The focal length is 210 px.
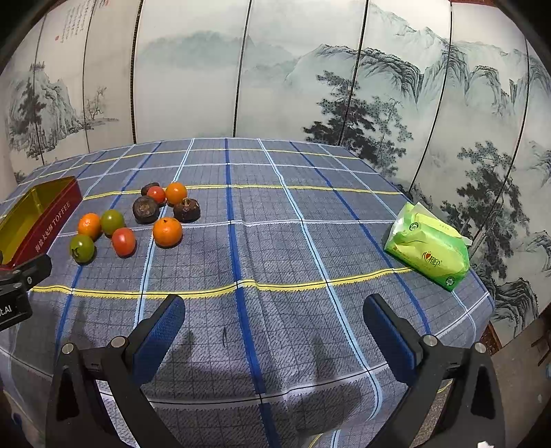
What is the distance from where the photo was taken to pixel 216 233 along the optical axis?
26.0 centimetres

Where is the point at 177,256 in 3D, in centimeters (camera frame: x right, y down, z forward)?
(-11.3, 2.6, 22.7)

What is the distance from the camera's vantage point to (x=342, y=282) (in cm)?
23.0

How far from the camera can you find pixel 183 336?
0.518ft

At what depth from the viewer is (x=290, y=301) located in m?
0.203

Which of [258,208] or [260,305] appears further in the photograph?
[258,208]

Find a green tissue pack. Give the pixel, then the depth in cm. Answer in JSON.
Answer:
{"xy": [428, 249], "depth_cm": 23.2}

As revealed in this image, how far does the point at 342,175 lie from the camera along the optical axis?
0.484 meters

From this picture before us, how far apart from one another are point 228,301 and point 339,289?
0.120 metres

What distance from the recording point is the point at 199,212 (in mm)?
280

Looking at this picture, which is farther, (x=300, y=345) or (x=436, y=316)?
(x=436, y=316)

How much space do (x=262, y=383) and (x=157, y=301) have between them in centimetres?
12.5

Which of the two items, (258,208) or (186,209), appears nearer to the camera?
(186,209)

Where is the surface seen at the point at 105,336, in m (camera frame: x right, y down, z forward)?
(-0.159, 0.096, 0.134)

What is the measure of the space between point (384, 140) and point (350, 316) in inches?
38.25

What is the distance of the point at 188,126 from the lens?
824mm

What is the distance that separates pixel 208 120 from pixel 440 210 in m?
1.188

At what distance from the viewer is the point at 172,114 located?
0.766 metres
